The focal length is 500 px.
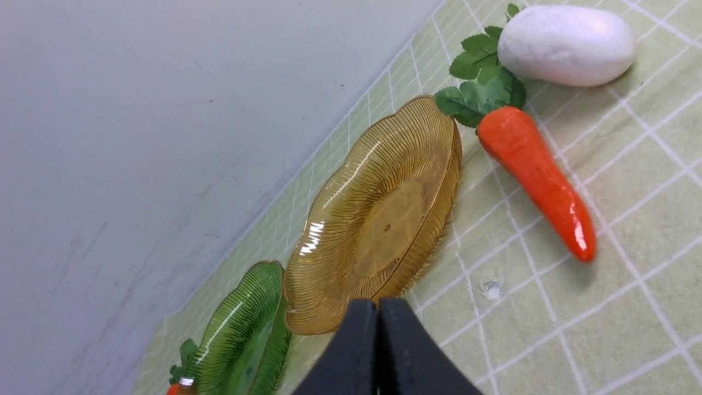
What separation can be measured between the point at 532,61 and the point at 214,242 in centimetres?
77.3

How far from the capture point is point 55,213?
3.061 feet

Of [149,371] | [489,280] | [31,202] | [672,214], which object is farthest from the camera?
[149,371]

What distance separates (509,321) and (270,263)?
37.3 centimetres

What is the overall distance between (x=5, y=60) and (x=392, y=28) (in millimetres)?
586

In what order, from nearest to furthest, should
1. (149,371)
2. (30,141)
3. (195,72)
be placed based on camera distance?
(195,72), (30,141), (149,371)

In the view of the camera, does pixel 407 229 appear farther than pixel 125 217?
No

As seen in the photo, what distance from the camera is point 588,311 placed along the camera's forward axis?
0.26m

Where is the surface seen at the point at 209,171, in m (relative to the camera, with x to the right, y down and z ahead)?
(-0.270, -0.062, 0.882)

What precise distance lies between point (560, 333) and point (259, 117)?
65.6cm

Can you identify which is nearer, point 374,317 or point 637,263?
point 374,317

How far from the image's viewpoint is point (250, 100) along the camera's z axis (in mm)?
800

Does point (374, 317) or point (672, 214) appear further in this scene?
point (672, 214)

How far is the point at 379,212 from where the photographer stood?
512 mm

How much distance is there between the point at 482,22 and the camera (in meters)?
0.55

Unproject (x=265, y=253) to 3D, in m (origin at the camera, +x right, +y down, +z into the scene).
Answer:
(-0.151, 0.073, 0.777)

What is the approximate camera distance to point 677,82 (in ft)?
0.93

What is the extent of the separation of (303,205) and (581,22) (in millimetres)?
497

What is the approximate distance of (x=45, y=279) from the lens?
1.04 m

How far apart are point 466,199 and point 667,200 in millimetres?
163

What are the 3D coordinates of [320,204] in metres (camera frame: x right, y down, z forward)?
(-0.047, -0.003, 0.565)

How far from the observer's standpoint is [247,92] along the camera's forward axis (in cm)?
79.2

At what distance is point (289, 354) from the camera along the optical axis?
508 mm
